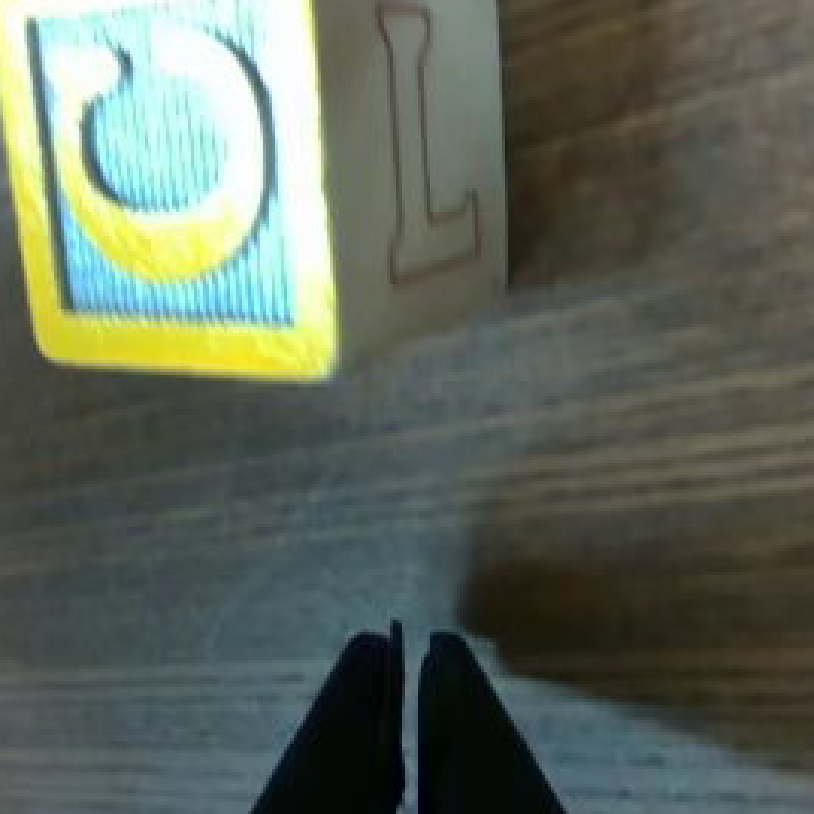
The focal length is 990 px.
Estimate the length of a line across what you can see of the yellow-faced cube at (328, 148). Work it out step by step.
Physical size ~ 4.0 cm
Edges: (16, 195), (501, 123)
Apparent size = sqrt((501 - 16)**2 + (195 - 123)**2) = 490 px
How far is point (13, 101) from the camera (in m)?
0.073
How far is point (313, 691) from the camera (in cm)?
11.3
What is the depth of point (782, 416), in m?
0.082
